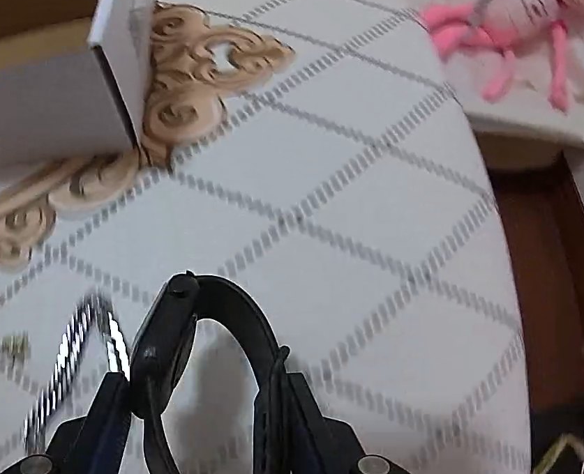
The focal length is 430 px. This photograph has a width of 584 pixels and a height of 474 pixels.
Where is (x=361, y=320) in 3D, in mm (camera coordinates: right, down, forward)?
(29, 34, 176)

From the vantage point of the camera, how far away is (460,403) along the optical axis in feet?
0.546

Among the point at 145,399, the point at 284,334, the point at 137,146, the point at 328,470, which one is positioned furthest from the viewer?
the point at 137,146

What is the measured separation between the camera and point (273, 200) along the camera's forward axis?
0.630ft

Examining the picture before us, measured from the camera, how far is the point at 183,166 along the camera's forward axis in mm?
194

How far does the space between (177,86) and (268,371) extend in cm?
16.2

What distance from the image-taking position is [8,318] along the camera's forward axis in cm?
15.8

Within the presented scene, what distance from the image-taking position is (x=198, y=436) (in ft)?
0.495

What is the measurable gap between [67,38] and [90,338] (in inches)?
7.39

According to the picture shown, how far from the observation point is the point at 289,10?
0.801ft

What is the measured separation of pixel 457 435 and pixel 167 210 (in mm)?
161

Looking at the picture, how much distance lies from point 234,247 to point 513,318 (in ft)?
0.443

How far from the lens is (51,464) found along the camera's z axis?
0.062m

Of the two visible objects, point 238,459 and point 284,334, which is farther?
point 284,334

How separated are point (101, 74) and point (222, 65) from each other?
8.9cm

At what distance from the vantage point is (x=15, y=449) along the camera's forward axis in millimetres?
137

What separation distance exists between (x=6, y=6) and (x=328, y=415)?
0.295 metres

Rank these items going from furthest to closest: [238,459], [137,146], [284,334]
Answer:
[137,146]
[284,334]
[238,459]

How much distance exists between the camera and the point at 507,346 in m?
0.177

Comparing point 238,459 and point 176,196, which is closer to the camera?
point 238,459

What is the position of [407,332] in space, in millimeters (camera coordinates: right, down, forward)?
(50, 39, 176)

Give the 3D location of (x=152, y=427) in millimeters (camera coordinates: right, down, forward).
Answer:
(-33, 47, 95)

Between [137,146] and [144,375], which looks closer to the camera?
[144,375]
